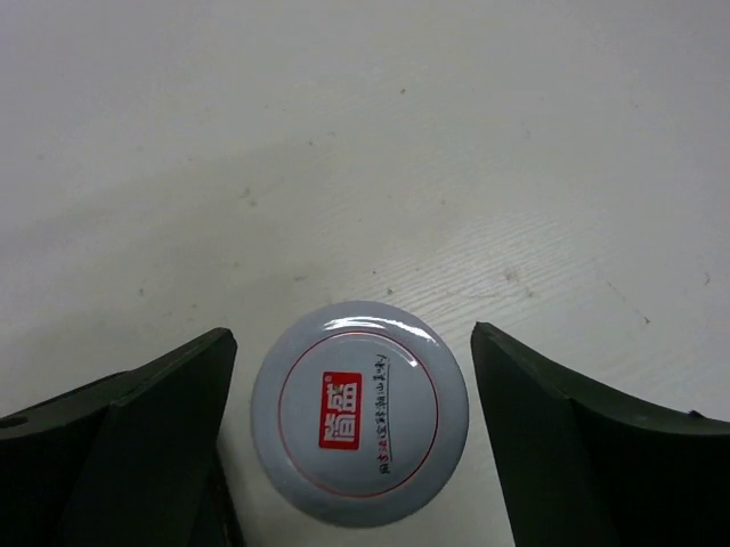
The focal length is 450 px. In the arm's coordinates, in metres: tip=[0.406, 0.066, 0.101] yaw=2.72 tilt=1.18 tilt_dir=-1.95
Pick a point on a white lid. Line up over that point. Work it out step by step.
White lid: at (361, 405)
Where the gripper would land: (351, 335)
Gap right in the picture ≈ 0.005 m
Gap up in the picture ≈ -0.023 m
Picture right, in the arm's axes = (cos(yaw), sin(yaw)) = (cos(2.72), sin(2.72)) = (-0.912, 0.409)
Picture up, in the arm's axes = (-sin(yaw), cos(yaw)) = (-0.409, -0.912)
Move = gap right × picture right + gap up × picture up = 0.005 × (-0.912, 0.409) + (-0.023) × (-0.409, -0.912) = (0.005, 0.023) m
New position = tip + move = (0.406, 0.066) + (0.005, 0.023) = (0.411, 0.089) m
Distance to move = √(0.005² + 0.023²) = 0.024 m
Lined up before moving (within 0.02 m)? 0.024 ≥ 0.02, so no
